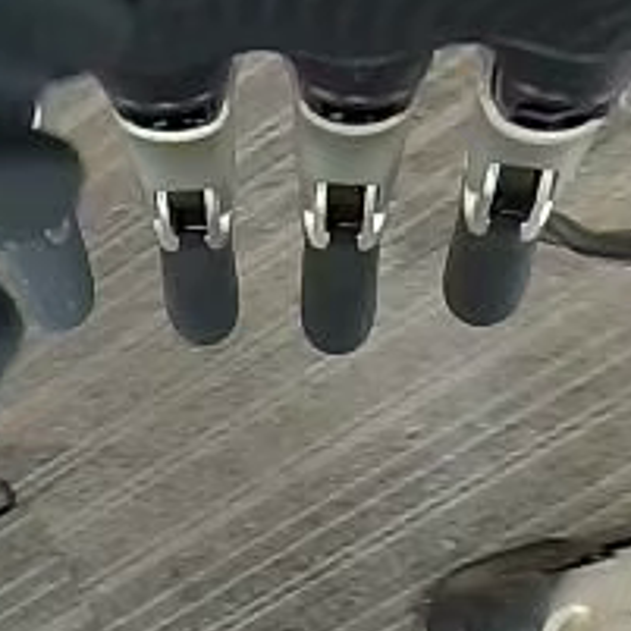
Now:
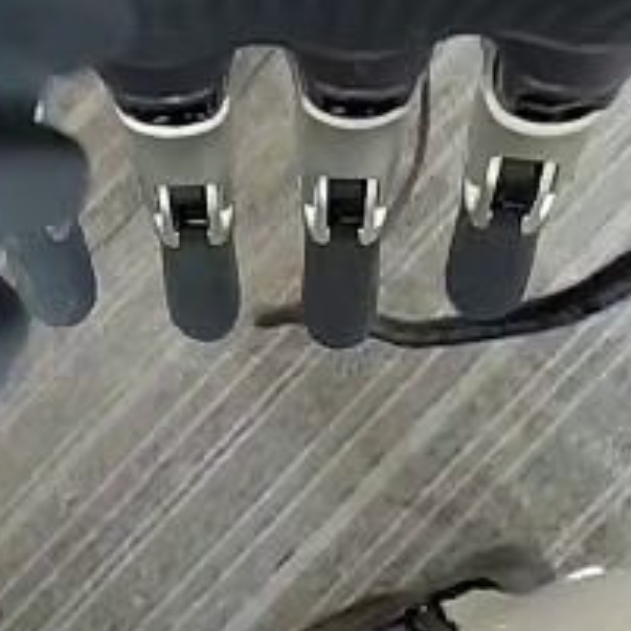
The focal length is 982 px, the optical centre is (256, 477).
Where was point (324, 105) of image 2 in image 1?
on the gripper
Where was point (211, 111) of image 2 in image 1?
on the gripper
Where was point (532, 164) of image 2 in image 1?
on the gripper
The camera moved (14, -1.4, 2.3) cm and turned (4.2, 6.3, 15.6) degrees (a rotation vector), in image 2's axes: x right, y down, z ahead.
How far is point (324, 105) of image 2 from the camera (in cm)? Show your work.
In image 1: it moves with the camera, so can't triangulate
Depth by eye ≈ 16.3 cm
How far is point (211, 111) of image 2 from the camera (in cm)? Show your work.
In image 1: it moves with the camera, so can't triangulate
Depth by eye ≈ 13.7 cm
